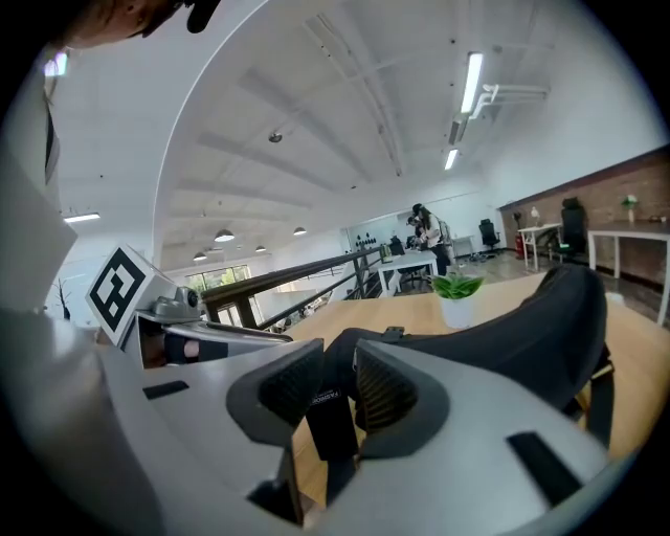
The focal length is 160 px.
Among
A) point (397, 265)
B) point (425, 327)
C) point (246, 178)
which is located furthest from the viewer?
point (246, 178)

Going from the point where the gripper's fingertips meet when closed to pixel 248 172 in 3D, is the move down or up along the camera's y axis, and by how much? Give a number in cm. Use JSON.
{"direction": "up", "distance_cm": 252.5}

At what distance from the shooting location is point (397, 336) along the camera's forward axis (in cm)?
21.5

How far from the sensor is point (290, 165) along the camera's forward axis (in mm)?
3947

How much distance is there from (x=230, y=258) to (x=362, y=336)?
24.777ft

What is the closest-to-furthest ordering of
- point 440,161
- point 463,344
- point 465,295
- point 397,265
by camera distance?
point 463,344, point 465,295, point 397,265, point 440,161

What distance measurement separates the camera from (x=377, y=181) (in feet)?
19.161

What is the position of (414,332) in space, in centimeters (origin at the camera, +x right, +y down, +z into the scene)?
(23.3, 20.4, 42.6)

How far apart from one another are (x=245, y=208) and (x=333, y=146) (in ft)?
12.828

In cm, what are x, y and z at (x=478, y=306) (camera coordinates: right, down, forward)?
(48.6, 14.2, 42.2)

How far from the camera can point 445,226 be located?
2310 millimetres

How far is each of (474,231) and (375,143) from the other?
417.2cm

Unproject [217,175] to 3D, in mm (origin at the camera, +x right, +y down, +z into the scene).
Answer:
(-3032, -2275, 3159)

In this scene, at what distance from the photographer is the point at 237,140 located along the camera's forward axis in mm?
2440

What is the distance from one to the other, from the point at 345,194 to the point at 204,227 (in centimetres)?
584.6

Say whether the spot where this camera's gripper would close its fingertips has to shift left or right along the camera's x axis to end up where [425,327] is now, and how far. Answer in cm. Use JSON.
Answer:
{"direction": "right", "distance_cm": 28.2}

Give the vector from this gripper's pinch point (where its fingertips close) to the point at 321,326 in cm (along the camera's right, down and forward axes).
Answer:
(-5.4, 21.1, 54.4)

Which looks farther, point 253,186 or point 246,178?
point 253,186

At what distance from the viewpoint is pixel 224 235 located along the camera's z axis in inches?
143.79

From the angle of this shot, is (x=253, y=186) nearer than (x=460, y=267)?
No

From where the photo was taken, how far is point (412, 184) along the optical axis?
518.0 cm

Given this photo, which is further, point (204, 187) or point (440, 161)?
point (440, 161)

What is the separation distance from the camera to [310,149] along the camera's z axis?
3434mm

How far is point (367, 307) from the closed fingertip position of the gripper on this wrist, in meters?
0.677

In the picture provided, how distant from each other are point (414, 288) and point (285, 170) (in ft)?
14.420

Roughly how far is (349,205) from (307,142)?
350.1 cm

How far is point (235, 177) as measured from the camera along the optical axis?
3548 millimetres
